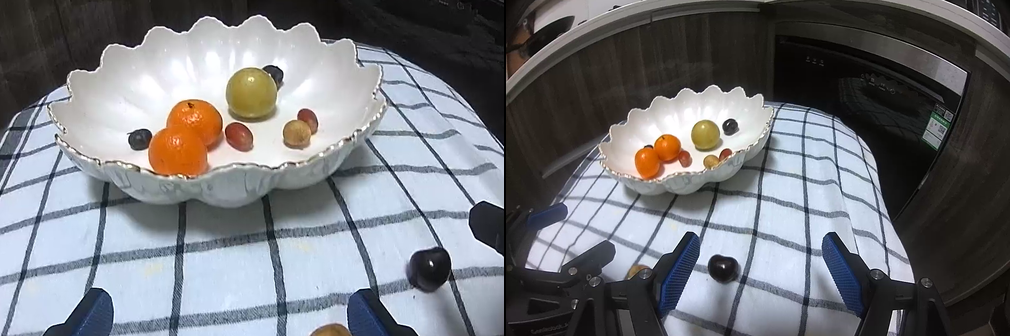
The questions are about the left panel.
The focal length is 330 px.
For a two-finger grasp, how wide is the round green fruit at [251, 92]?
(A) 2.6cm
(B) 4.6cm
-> B
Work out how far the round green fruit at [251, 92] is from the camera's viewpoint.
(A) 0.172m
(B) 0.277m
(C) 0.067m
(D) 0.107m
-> B
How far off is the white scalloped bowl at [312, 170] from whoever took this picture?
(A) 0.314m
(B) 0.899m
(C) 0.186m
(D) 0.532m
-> C
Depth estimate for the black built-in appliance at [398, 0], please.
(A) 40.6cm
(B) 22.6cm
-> A
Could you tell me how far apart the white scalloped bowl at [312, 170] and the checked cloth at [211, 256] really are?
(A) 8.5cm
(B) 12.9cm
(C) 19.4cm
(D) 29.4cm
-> A
